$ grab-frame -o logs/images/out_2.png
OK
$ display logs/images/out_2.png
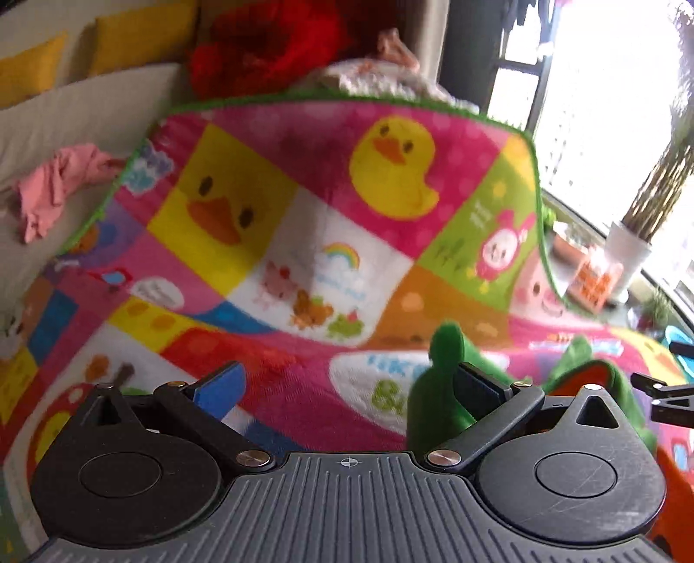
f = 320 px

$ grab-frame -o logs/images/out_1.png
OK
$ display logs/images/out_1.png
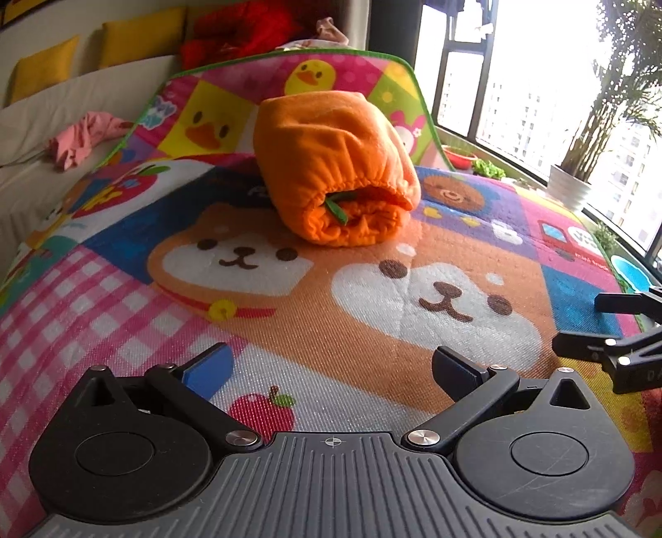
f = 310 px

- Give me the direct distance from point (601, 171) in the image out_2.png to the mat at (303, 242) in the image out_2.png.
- approximately 2.375 m
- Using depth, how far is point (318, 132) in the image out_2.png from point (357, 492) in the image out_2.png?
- approximately 0.395 m
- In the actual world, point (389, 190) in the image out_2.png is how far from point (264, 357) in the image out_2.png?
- approximately 0.253 m
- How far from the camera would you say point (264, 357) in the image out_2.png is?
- approximately 0.229 m
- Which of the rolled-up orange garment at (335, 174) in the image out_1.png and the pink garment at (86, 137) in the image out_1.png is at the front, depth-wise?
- the rolled-up orange garment
